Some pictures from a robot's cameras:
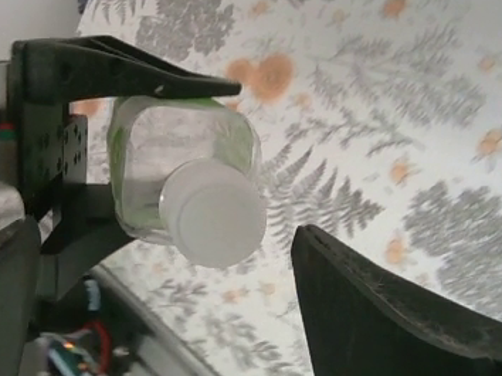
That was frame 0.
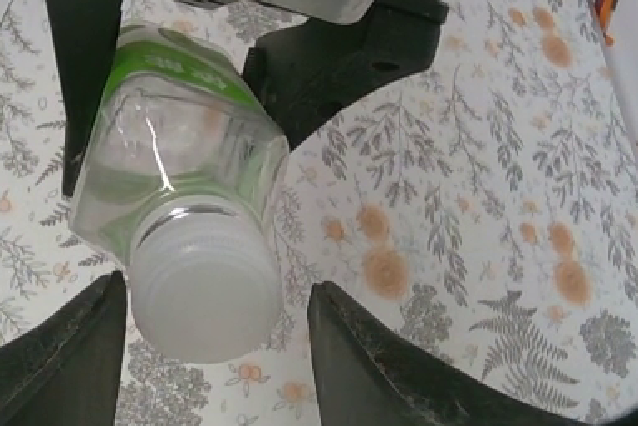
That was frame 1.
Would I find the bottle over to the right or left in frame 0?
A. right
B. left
B.

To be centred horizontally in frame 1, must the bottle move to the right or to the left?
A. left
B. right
B.

